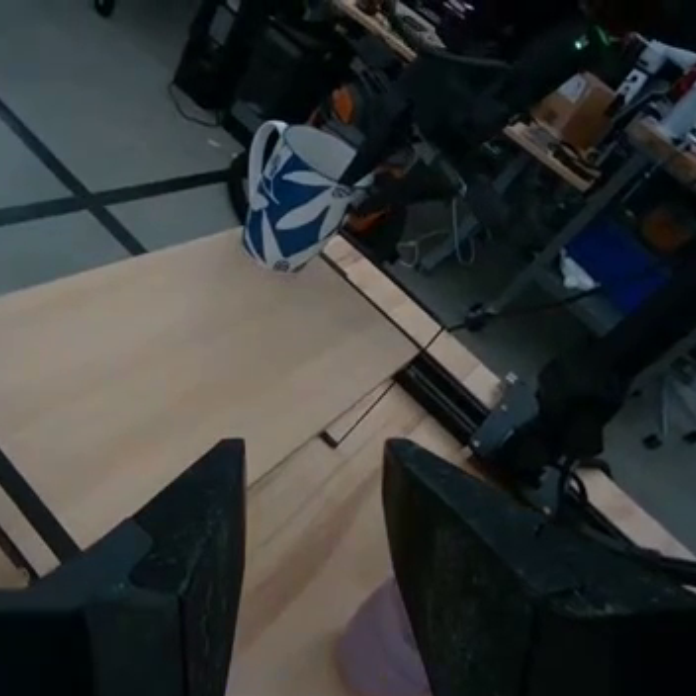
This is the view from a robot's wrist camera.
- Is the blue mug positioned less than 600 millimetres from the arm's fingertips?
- Yep.
